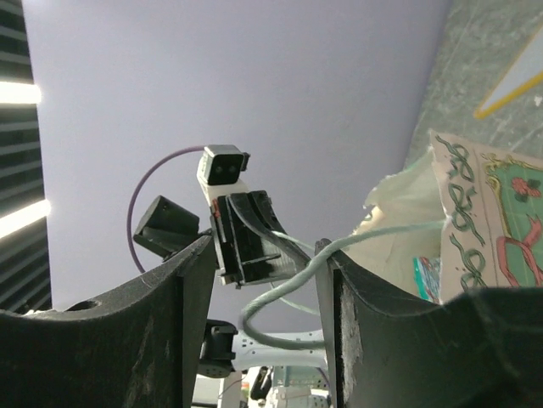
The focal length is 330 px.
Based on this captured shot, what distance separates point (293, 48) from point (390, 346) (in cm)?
74.6

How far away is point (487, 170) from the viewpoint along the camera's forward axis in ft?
0.613

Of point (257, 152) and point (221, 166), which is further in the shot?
point (257, 152)

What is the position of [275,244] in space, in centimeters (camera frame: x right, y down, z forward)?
(-0.2, 4.2, 33.1)

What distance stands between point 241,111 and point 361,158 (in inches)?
12.05

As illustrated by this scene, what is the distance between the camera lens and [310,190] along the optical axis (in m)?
0.831

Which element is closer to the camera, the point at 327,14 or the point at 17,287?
the point at 327,14

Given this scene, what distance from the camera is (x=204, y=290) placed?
0.129 metres

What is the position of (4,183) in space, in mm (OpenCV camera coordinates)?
(-2121, -143, 2560)

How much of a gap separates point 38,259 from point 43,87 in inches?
112.41

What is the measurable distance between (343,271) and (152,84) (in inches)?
29.77

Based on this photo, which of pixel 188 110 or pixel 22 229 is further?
pixel 22 229

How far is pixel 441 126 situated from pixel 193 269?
64.6 centimetres

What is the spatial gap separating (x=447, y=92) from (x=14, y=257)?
327.8cm

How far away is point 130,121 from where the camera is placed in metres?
0.765

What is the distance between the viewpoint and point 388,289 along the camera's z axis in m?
0.086

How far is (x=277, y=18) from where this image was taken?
2.282 ft

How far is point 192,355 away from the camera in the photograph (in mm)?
114

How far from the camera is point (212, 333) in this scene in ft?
2.067

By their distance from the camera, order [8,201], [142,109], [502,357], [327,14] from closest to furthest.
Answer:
[502,357] → [327,14] → [142,109] → [8,201]

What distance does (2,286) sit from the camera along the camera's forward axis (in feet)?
8.542

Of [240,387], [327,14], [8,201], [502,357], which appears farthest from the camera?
[8,201]

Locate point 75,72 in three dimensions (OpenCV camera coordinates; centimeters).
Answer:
(-44.5, -28.4, 72.8)
